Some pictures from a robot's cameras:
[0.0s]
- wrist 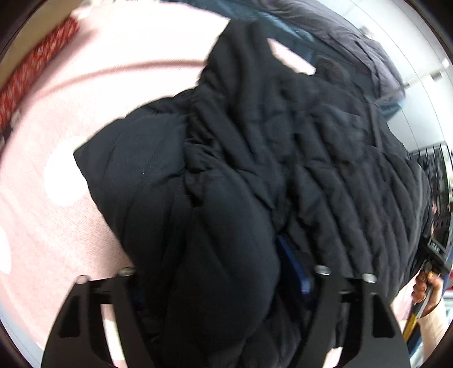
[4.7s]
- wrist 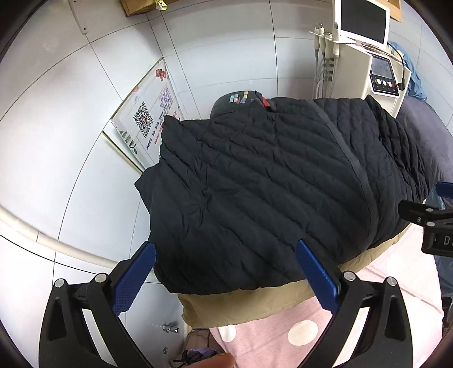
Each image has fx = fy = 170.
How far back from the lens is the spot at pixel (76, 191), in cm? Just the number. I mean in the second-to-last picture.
11.4
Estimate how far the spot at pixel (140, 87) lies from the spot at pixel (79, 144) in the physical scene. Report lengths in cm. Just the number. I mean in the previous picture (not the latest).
8.3
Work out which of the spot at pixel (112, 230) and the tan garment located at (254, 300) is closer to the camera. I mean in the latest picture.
tan garment located at (254, 300)
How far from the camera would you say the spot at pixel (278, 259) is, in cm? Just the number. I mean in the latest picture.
15.2
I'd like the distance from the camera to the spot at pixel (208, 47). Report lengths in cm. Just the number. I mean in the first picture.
16.5
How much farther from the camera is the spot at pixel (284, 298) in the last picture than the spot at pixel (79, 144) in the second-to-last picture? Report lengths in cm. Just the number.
6.1
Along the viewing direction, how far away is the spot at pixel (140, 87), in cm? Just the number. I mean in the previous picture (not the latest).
13.8
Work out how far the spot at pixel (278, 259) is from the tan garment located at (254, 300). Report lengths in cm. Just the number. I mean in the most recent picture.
7.5
